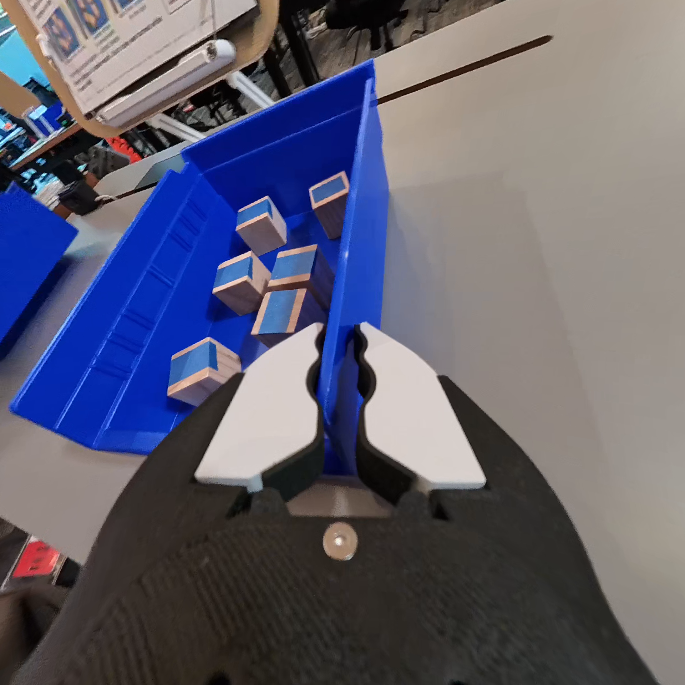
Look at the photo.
(1) Estimate how far from the lens the spot at [211, 485] is.
Solution: Roughly 6.3 centimetres
(2) Checking: how far is the spot at [466, 11] from my camera right now?
Solution: Roughly 213.1 centimetres
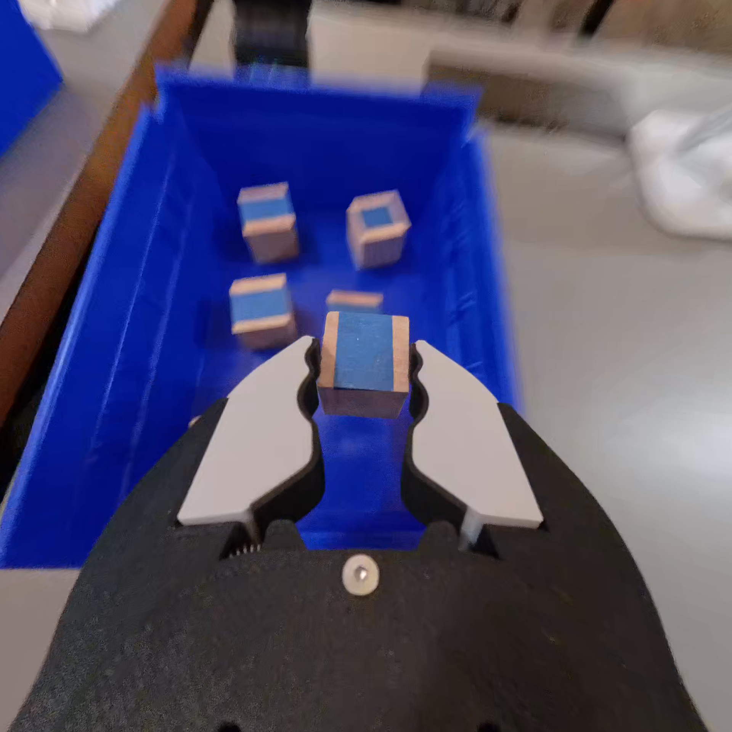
(3) Estimate how far from the lens the spot at [63, 727] is.
Solution: Roughly 3.7 centimetres
(4) Checking: how far is the spot at [609, 708] from my camera right now?
Solution: Roughly 3.8 centimetres
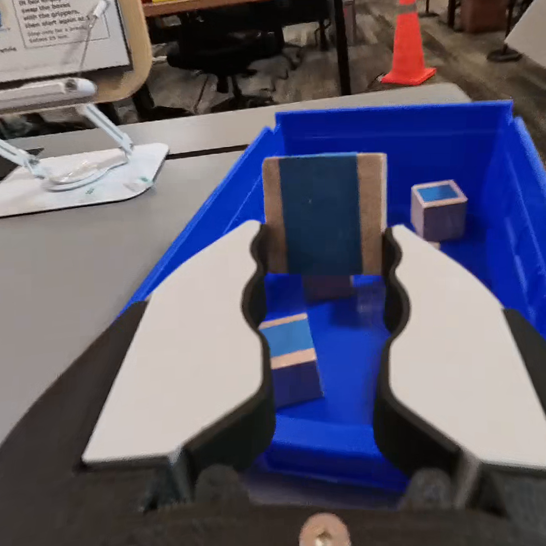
(5) Estimate how far from the lens the spot at [542, 244] is.
Solution: Roughly 21.6 centimetres
(6) Checking: how far is the spot at [406, 186] from my camera right now?
Solution: Roughly 39.3 centimetres
